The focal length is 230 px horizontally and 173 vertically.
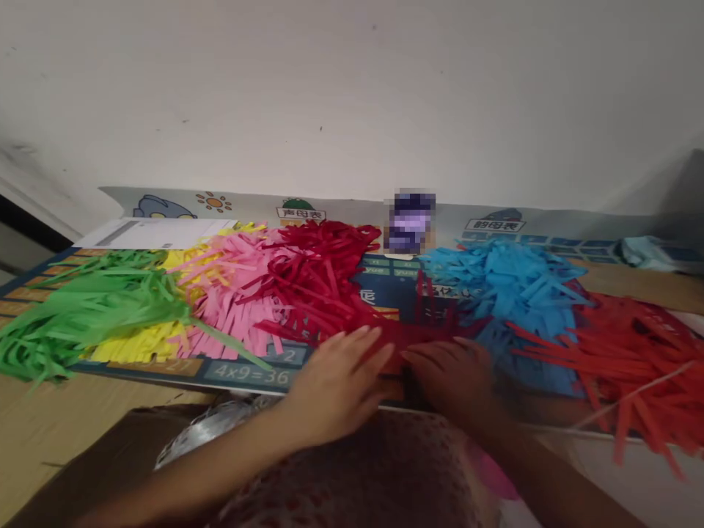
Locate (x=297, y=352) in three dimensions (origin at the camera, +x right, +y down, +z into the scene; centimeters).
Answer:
(-8.8, 18.8, 36.5)

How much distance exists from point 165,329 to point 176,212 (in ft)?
1.49

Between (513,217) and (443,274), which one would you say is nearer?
(443,274)

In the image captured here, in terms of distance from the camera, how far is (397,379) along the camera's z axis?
35.3cm

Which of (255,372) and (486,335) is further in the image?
(486,335)

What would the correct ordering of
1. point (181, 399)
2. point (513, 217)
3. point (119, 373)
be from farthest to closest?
1. point (181, 399)
2. point (513, 217)
3. point (119, 373)

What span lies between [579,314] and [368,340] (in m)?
0.40

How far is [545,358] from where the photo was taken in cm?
37.4

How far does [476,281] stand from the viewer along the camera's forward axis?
49.6 cm

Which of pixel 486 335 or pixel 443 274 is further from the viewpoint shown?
pixel 443 274

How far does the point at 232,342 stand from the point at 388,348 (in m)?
0.26

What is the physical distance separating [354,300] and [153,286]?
1.203ft

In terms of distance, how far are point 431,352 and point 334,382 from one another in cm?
12.7

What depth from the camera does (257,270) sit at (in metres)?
0.46

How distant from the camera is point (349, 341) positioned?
0.28 m

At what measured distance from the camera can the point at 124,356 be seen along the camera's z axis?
334 millimetres

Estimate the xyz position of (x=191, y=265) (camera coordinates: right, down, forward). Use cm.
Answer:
(-33.1, 0.3, 45.5)

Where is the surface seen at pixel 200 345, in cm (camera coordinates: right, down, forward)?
(-24.4, 17.5, 35.7)

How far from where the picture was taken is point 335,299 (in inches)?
16.75

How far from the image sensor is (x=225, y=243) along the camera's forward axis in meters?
0.46

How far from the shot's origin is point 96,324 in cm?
32.8

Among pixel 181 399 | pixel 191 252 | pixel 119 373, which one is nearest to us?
pixel 119 373

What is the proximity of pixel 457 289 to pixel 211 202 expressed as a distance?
66.1 cm
